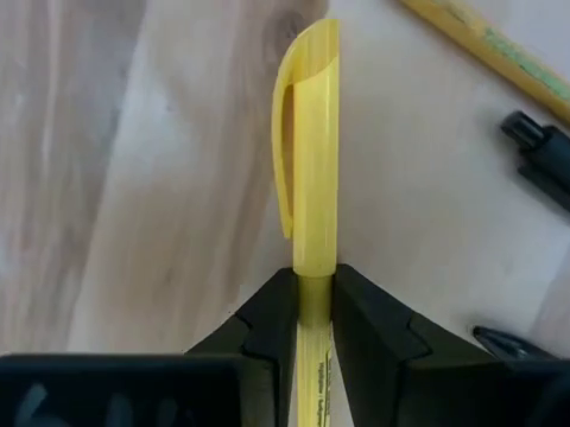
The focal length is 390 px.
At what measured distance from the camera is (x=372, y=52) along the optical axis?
9.5 cm

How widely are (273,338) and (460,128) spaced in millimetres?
72

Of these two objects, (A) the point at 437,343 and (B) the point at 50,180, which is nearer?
(A) the point at 437,343

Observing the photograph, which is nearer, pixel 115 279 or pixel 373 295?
pixel 373 295

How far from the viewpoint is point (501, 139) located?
9.9 cm

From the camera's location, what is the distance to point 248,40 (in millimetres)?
95

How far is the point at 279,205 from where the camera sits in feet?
0.315

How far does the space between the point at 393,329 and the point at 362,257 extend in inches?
1.52

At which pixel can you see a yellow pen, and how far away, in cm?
[316,141], 9.1 cm

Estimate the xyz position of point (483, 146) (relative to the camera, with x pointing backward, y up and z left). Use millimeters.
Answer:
(-100, 17, -51)

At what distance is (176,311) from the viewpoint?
109mm

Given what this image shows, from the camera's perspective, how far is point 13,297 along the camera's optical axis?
0.108 m

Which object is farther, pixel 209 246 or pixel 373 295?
pixel 209 246

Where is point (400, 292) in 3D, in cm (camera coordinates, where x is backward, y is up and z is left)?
(-10.7, -2.2, -3.2)

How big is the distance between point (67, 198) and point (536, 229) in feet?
0.416

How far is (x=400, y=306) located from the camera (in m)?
0.078

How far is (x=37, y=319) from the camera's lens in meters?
0.109

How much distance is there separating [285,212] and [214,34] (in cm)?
4.7
